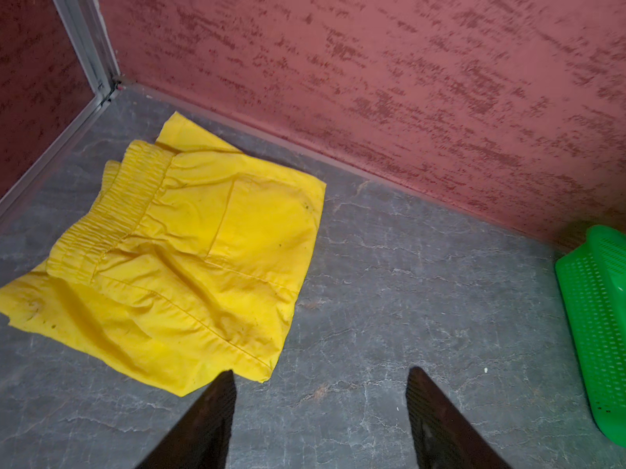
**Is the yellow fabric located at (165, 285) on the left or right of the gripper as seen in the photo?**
left

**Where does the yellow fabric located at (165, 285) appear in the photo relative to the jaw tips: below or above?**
above

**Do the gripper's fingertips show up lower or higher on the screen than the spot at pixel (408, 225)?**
lower

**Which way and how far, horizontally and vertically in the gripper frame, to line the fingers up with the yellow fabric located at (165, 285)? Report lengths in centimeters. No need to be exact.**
16 left, then 8 down

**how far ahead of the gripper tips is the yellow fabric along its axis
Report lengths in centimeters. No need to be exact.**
17

